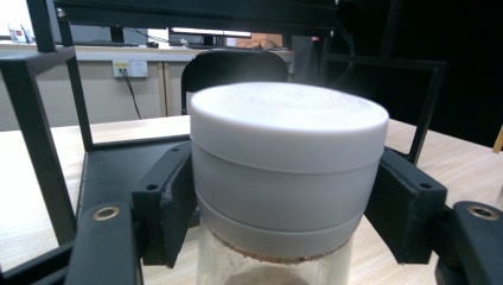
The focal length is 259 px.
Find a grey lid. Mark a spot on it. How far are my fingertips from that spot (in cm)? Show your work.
Where the fingertips would meet: pixel (273, 159), depth ≈ 11.4 cm
Grey lid: pixel (285, 143), depth ≈ 5.6 cm
Forward = object depth - fingertip depth = 5.6 - 11.4 = -5.8 cm
Right of the fingertips ≈ -0.2 cm
Down from the fingertips ≈ -0.7 cm
Distance = √(forward² + right² + down²) = √((-5.8)² + (-0.2)² + (-0.7)²) = 5.8 cm
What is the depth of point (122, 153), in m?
0.353
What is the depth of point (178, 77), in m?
1.542
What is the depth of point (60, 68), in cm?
122.7
